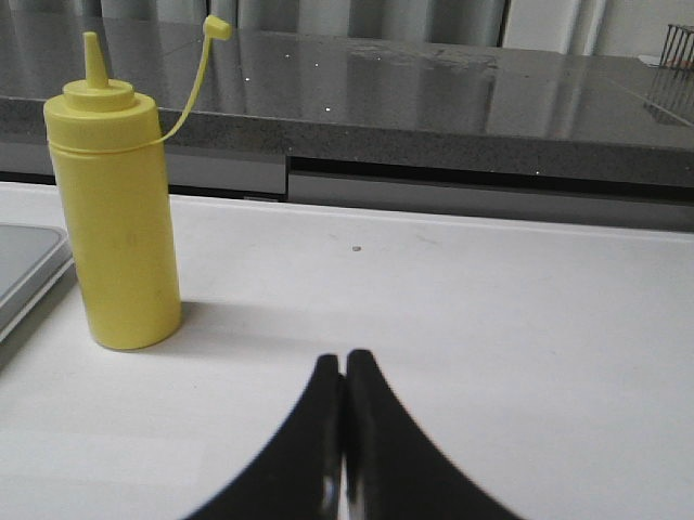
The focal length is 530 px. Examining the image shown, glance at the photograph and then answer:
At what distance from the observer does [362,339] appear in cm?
39.6

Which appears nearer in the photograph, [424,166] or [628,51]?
[424,166]

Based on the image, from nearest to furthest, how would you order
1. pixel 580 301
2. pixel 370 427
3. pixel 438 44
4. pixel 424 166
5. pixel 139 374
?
1. pixel 370 427
2. pixel 139 374
3. pixel 580 301
4. pixel 424 166
5. pixel 438 44

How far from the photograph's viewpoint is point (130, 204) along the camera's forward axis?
31.3 centimetres

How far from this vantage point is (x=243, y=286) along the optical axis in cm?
44.8

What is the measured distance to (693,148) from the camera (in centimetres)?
53.8

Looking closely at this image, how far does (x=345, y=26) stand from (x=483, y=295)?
80.8cm

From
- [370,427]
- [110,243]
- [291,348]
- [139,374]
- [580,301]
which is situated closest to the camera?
[370,427]

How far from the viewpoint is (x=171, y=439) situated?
308 mm

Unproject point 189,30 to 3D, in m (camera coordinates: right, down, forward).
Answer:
(-0.287, -0.402, 0.998)

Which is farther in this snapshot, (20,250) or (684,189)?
(684,189)

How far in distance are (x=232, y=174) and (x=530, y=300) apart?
34.0cm

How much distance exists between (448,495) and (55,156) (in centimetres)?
30.6

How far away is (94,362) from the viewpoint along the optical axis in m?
0.357

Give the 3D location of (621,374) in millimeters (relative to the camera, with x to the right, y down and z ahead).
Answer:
(195, 89, 378)

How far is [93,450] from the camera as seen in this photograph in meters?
0.299

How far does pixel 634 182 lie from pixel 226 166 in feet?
1.414

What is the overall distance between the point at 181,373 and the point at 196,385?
16 mm

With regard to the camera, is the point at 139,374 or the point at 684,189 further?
the point at 684,189

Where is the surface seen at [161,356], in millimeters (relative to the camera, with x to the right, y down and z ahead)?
(-125, 75, 366)

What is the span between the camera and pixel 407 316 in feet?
1.387

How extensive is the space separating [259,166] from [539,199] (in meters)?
0.309

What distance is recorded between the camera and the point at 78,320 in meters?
0.394
